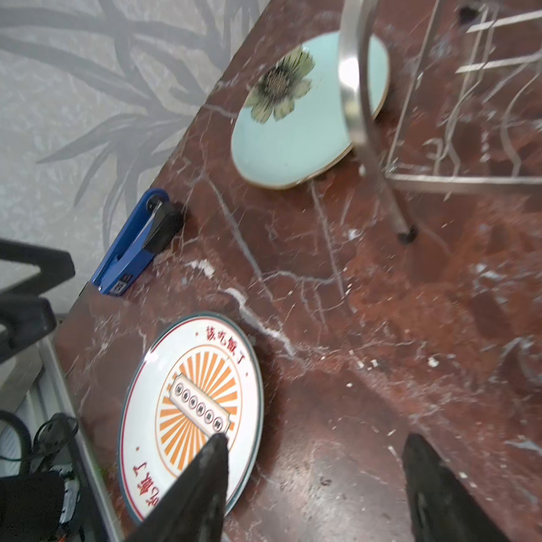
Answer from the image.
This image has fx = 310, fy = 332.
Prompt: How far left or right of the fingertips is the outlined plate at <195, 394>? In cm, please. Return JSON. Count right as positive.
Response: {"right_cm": -11.3}

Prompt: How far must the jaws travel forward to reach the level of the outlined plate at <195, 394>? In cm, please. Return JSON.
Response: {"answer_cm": 16.1}

